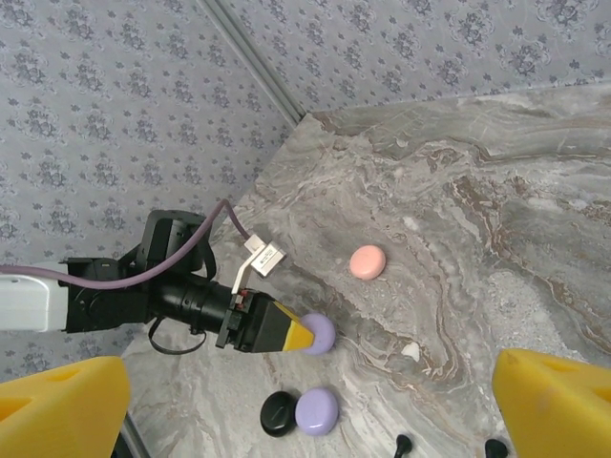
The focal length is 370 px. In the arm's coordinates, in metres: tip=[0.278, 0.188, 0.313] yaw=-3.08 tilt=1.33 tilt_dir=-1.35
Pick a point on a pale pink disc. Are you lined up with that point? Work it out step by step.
Pale pink disc: pixel (368, 261)
Spot straight below the gripper: below the picture
Error right in the picture ≈ -0.076 m
Error up in the picture ≈ 0.285 m
Picture right, in the arm's axes = (cos(yaw), sin(yaw)) = (cos(-3.08), sin(-3.08)) = (-0.998, -0.062)
Picture up, in the arm's axes = (-sin(yaw), cos(yaw)) = (0.062, -0.998)
Move = error right × picture right + error up × picture up = -0.076 × (-0.998, -0.062) + 0.285 × (0.062, -0.998) = (0.094, -0.280) m
Goal = tip + move = (0.278, 0.188) + (0.094, -0.280) = (0.372, -0.092) m
Length of the move = √(0.094² + (-0.280)²) = 0.295 m
Lined up (within 0.02 m)? 0.295 ≥ 0.02, so no
